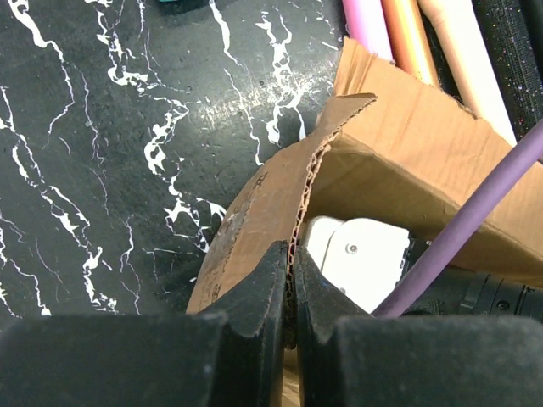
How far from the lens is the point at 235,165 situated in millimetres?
336

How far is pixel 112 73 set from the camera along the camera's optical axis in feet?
1.032

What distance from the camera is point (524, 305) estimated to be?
18.1cm

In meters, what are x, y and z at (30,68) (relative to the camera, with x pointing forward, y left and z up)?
(0.305, 0.193, 0.109)

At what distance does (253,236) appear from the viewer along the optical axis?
0.535 ft

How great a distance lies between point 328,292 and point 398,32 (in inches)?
12.06

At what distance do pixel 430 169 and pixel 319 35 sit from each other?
0.180 meters

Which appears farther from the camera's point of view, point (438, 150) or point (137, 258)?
point (137, 258)

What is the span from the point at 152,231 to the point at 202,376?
314 millimetres

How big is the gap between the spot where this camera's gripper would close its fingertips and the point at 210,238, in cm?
19.9

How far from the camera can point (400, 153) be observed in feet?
0.743

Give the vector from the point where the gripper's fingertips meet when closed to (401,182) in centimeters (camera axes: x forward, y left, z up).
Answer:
(8.5, -7.7, 3.3)

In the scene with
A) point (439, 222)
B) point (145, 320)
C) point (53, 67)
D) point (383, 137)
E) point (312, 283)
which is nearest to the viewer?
point (145, 320)

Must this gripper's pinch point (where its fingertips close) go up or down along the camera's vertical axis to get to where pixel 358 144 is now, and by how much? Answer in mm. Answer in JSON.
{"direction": "up", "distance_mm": 55}

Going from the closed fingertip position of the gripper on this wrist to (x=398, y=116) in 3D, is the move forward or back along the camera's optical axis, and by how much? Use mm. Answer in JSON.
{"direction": "forward", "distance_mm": 78}

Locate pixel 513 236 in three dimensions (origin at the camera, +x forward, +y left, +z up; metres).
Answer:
(0.244, -0.170, -0.023)

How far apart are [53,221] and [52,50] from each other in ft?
0.458

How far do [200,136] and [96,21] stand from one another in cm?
12.3

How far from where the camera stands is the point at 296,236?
13.2 cm

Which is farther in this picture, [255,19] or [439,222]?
[255,19]

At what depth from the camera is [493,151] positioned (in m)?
0.243

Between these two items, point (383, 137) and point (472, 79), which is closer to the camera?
point (383, 137)

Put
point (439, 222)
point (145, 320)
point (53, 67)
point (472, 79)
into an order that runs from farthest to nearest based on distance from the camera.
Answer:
1. point (472, 79)
2. point (53, 67)
3. point (439, 222)
4. point (145, 320)

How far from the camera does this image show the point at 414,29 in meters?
0.320

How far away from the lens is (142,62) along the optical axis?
0.317 meters

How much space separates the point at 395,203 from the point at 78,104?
0.267 m

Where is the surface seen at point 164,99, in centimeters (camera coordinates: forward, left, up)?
(32.2, 9.2, 8.9)
